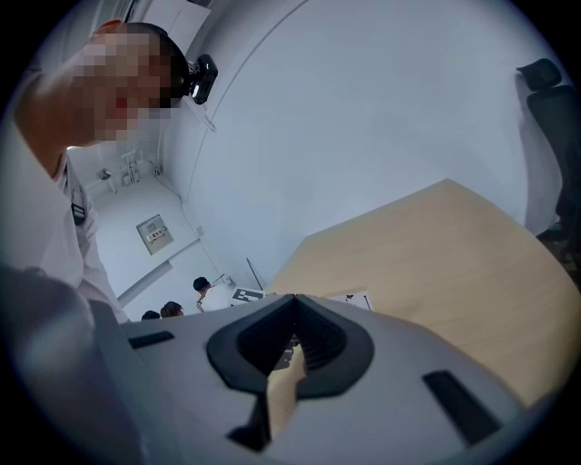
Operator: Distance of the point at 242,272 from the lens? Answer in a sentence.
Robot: The point at 242,272 appears at a camera distance of 2.05 metres.
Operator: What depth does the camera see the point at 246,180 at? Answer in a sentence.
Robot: From the viewpoint of this photo, the point at 246,180 is 1.11 metres away.
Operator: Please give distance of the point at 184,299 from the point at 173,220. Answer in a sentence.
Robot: distance from the point at 184,299 to the point at 173,220 is roughly 1.35 metres
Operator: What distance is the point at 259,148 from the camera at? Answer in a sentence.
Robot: The point at 259,148 appears at a camera distance of 0.90 metres.
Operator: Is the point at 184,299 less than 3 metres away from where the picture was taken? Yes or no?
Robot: Yes.
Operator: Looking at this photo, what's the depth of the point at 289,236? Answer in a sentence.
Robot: The point at 289,236 is at a depth of 1.19 metres.
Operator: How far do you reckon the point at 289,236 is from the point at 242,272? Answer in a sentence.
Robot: The distance separating the point at 289,236 and the point at 242,272 is roughly 1.31 metres.
